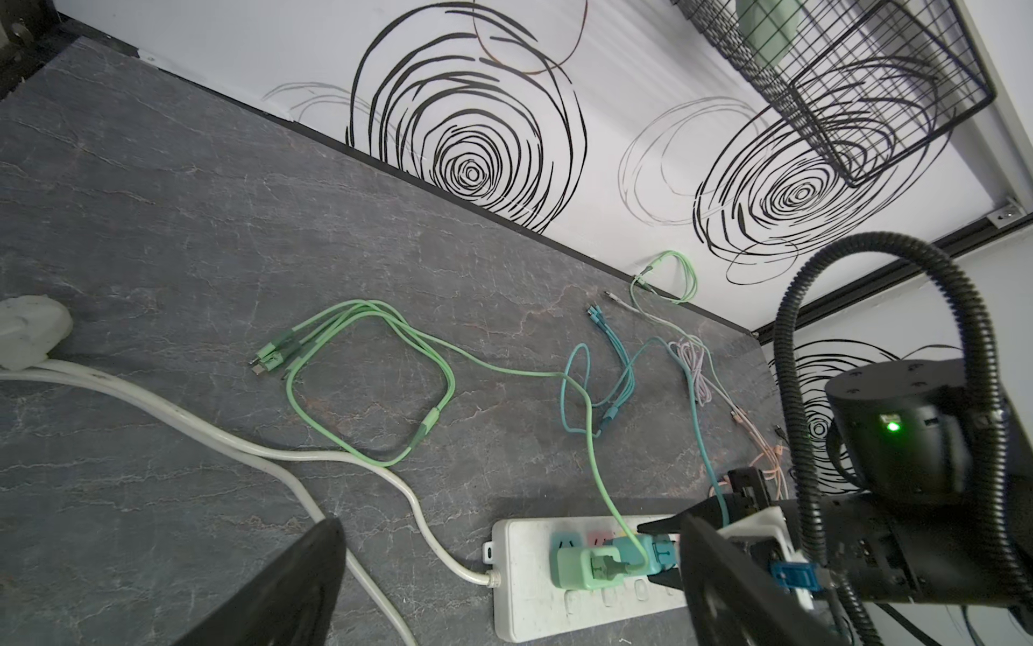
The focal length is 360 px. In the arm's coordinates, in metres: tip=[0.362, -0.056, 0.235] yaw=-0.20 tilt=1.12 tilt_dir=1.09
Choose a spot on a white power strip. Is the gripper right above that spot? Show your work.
White power strip: at (539, 611)
Spot straight below the gripper: (348, 567)
Offset right in the picture ≈ 0.145 m
Offset up in the picture ≈ -0.028 m
Picture right, in the arm's axes = (cos(yaw), sin(yaw)) = (cos(-0.20), sin(-0.20)) = (0.980, -0.199)
Picture up, in the arm's axes = (-sin(yaw), cos(yaw)) = (0.199, 0.980)
Move = offset right × picture right + offset up × picture up = 0.145 × (0.980, -0.199) + (-0.028) × (0.199, 0.980) = (0.137, -0.056) m
Target = tip + move = (0.362, -0.056) + (0.137, -0.056) = (0.499, -0.112) m
Length of the move = √(0.137² + (-0.056)²) = 0.148 m
Lined up (within 0.02 m)? 0.148 ≥ 0.02, so no
